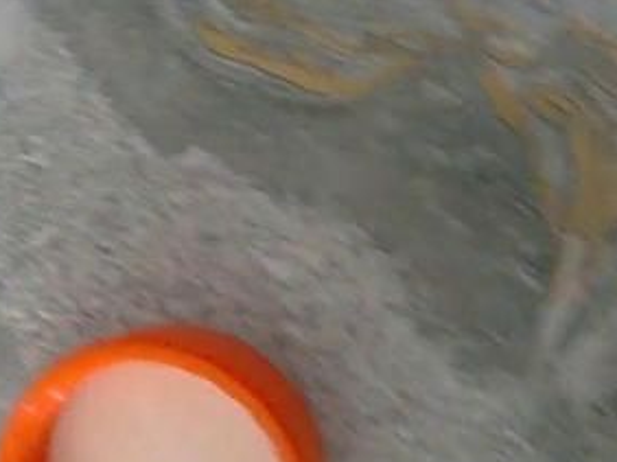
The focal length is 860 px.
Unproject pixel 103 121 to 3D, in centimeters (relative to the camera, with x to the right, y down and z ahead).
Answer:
(-3.3, -1.8, 13.8)

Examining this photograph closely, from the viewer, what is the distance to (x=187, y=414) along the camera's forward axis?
13.7cm

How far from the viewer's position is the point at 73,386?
0.428 feet

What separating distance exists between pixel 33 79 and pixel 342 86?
0.05m

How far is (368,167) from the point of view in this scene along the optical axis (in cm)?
13.2

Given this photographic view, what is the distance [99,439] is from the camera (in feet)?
0.45

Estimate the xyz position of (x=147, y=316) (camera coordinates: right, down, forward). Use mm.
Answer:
(-27, 14, 139)

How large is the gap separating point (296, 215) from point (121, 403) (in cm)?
4.2

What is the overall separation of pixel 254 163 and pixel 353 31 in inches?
0.96

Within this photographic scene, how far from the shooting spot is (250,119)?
13.5 centimetres

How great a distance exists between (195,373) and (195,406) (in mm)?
15

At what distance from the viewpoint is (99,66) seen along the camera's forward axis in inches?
5.44

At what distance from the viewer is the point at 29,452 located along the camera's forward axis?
0.433 ft

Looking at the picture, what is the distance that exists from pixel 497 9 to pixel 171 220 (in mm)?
58

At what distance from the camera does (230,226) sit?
0.446 feet

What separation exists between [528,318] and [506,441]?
0.02m

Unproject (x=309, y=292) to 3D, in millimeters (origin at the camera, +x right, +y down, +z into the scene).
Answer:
(0, 10, 135)

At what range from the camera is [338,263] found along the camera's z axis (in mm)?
134
